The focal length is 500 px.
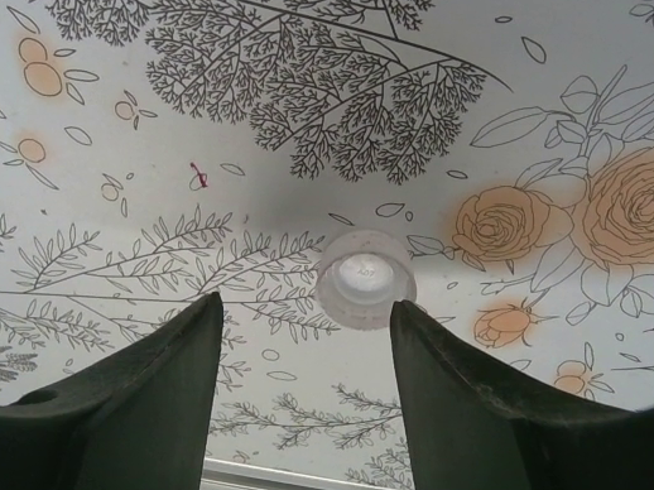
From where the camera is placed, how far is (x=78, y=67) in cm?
13.8

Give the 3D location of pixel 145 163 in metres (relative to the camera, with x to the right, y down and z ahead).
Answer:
(-0.056, -0.025, 0.151)

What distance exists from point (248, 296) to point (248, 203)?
0.119ft

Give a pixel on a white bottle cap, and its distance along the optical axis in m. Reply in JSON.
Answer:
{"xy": [365, 279], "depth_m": 0.167}

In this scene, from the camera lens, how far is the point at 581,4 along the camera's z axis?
4.76 inches

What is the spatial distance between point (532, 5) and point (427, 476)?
4.40 inches

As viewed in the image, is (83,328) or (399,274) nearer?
(399,274)

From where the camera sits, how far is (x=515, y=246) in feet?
0.51

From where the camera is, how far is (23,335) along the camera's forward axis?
0.636 ft

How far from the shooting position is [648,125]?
13.4 centimetres

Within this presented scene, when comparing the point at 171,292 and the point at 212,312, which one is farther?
the point at 171,292

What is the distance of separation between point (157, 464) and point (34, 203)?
4.52 inches

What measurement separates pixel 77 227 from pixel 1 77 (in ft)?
0.17

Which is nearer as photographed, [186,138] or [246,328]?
[186,138]

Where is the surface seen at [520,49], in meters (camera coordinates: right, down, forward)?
(0.049, -0.050, 0.127)

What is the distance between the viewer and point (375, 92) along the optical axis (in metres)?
0.14

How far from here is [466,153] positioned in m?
0.14

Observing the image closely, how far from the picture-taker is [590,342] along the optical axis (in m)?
0.17
